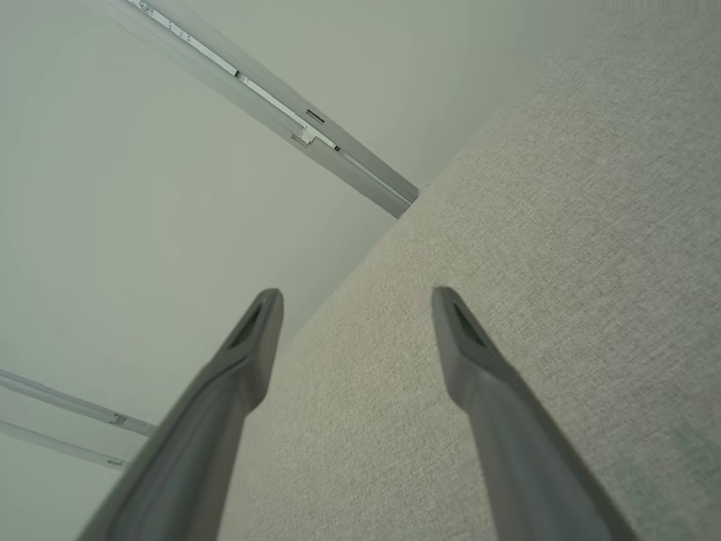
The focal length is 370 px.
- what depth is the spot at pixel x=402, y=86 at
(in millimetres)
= 635
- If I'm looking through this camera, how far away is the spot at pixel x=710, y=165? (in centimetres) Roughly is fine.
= 18
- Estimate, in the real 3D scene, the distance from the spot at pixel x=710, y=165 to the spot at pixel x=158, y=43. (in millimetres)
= 702
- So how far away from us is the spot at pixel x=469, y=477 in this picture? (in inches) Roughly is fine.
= 8
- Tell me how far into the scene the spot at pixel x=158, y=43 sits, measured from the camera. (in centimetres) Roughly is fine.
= 57
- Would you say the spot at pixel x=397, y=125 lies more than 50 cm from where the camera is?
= Yes.
